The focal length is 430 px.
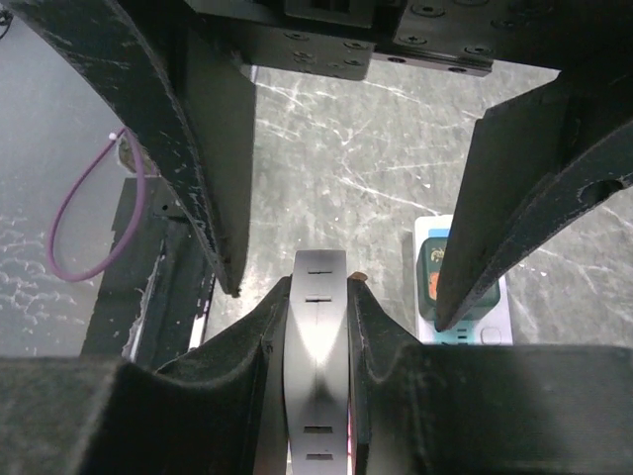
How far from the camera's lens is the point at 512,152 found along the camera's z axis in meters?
0.110

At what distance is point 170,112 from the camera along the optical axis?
8.8cm

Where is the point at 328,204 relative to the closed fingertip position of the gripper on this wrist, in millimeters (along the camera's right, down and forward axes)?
(11, -53, 310)

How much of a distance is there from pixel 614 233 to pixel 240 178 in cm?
41.5

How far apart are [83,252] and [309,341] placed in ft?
1.436

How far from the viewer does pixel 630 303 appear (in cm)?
37.7

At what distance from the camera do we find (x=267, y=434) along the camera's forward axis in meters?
0.085

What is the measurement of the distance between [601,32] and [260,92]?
19.45 inches

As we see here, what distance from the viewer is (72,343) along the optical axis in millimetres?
435

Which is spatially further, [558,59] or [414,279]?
[414,279]

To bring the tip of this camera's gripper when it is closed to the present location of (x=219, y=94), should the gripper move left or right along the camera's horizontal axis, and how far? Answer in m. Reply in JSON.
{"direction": "left", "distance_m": 0.027}

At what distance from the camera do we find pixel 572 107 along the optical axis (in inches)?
3.34

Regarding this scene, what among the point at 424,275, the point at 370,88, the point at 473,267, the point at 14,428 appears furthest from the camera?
the point at 370,88

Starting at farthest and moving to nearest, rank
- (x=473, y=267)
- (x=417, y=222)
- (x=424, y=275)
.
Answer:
(x=417, y=222)
(x=424, y=275)
(x=473, y=267)

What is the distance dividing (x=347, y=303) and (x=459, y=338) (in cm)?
27.3

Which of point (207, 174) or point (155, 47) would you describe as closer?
point (155, 47)

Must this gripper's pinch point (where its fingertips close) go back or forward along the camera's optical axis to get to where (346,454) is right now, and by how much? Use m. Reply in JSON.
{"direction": "back", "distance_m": 0.036}

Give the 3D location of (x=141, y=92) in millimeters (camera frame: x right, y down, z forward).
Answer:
(-33, -28, 83)

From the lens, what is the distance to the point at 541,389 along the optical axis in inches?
1.22

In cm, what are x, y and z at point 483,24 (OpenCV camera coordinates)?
(3.1, -4.0, 7.8)

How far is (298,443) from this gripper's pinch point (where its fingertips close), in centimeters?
5.2

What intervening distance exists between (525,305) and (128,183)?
44.1 centimetres

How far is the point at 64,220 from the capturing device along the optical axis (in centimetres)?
49.1

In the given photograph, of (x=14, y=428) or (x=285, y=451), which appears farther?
(x=285, y=451)

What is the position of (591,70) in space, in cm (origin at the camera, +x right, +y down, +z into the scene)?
(5.5, -3.3, 8.2)

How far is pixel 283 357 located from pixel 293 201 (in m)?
0.366

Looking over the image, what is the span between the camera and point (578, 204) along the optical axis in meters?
0.095
